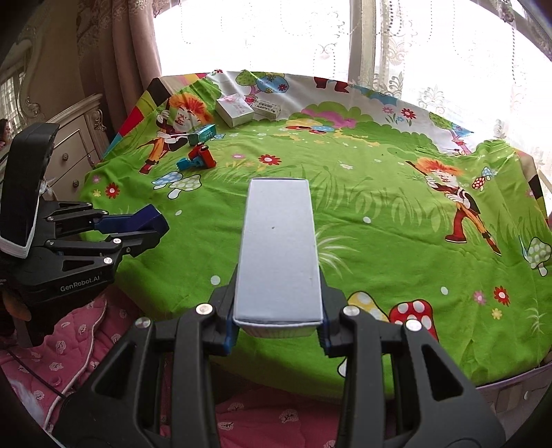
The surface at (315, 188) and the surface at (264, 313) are 0.222 m apart.
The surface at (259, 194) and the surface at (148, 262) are 0.163 m apart.
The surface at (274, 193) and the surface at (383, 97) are 0.567 m apart.
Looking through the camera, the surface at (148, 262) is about 0.193 m away.
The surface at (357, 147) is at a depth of 0.385 m.
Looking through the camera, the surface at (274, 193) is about 0.117 m away.
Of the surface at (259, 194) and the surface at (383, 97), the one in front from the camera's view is the surface at (259, 194).
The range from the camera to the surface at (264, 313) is 0.075 m.
